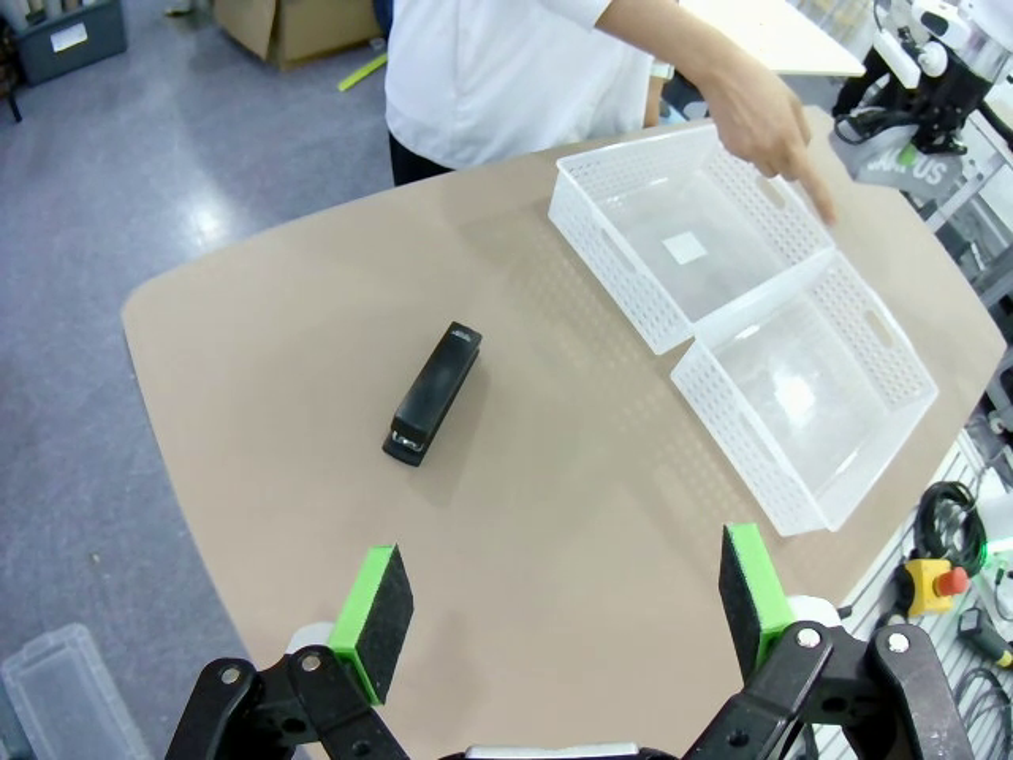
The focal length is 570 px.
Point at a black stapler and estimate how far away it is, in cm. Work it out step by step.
Pixel: (436, 395)
Opposite edges: (397, 458), (467, 326)
Apparent size = sqrt((467 - 397)^2 + (458 - 326)^2) = 149 px
True size ≈ 11.9 cm
Depth = focal length * true size / apparent size = 570 * 11.9 / 149 = 45.5 cm
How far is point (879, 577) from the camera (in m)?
0.663
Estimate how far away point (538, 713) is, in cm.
38.3
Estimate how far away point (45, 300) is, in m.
1.292
